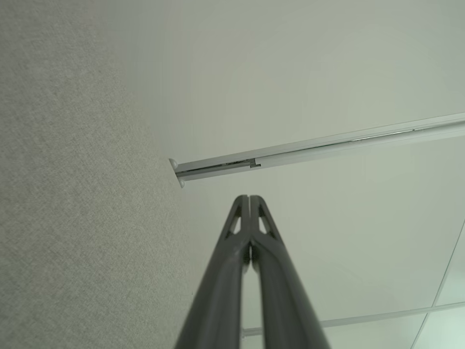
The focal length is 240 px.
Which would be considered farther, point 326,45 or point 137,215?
point 326,45

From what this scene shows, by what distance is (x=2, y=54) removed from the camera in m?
0.167

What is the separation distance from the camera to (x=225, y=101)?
0.681 metres

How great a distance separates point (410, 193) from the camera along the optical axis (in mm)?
778

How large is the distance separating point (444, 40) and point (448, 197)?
21.28 inches

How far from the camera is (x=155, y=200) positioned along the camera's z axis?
0.325m

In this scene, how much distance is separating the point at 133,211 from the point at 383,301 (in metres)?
1.311

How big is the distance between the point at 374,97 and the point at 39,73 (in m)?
0.730

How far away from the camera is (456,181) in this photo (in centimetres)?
74.6

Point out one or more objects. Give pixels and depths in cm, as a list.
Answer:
- pale rail (356, 140): 71.1 cm

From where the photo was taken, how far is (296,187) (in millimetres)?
798

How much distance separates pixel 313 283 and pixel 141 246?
3.234ft

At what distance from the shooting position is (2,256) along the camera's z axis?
13.8 cm

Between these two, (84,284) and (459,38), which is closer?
(84,284)

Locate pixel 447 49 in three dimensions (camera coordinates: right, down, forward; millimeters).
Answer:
(569, -336, 572)

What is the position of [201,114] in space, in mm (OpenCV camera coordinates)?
(-88, -172, 703)

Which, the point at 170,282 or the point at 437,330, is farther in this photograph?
the point at 437,330

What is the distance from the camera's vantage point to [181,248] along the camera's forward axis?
0.361m
